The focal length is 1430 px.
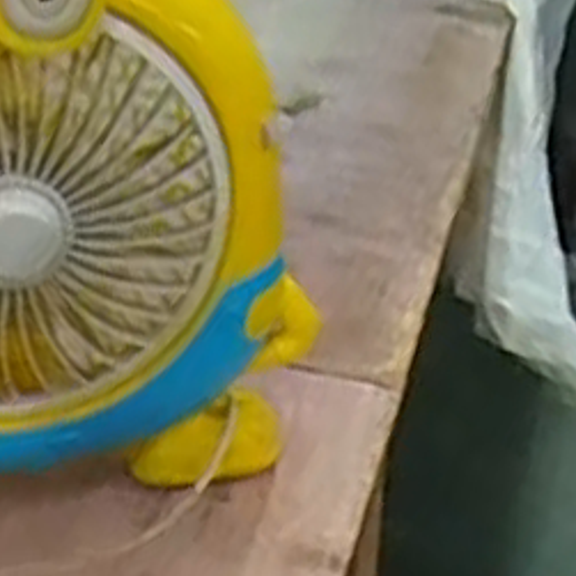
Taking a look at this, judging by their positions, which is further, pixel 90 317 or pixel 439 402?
pixel 439 402

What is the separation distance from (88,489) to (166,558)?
0.200 feet

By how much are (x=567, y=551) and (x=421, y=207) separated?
0.849m

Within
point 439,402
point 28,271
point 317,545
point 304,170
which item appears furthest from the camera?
point 439,402

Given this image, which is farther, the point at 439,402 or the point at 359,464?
the point at 439,402

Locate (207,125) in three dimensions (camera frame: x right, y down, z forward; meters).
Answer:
(-0.033, -0.066, 0.580)

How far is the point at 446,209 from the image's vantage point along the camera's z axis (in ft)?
2.873

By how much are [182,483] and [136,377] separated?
0.060 m

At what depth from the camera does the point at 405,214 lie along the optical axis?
34.12 inches

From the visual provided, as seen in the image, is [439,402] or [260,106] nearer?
[260,106]

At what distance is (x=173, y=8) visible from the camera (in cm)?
58.5

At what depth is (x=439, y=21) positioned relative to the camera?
41.92 inches

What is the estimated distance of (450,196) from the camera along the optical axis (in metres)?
0.892

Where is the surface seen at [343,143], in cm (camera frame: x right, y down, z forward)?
(3.5, -9.3, 93.3)

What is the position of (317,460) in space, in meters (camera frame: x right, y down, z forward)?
(0.014, 0.083, 0.690)

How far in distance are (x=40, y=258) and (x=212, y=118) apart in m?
0.090

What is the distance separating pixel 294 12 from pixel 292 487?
18.06 inches

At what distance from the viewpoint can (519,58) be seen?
1.058 metres

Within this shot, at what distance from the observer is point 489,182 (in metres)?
1.048

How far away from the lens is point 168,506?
0.662 meters

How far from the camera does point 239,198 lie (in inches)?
23.83

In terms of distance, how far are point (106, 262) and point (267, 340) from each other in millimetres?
94

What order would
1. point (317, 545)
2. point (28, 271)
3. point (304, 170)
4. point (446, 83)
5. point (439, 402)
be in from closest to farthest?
point (28, 271), point (317, 545), point (304, 170), point (446, 83), point (439, 402)
